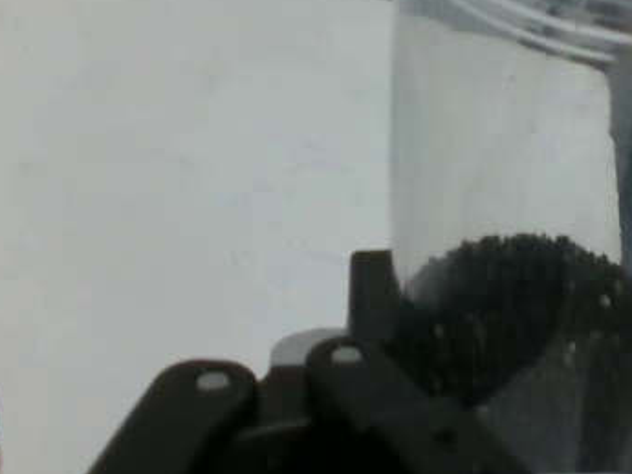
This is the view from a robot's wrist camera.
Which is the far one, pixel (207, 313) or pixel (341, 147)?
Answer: pixel (341, 147)
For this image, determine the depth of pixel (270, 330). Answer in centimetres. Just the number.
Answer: 59.2
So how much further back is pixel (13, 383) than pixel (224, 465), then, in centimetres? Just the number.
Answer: 41.1
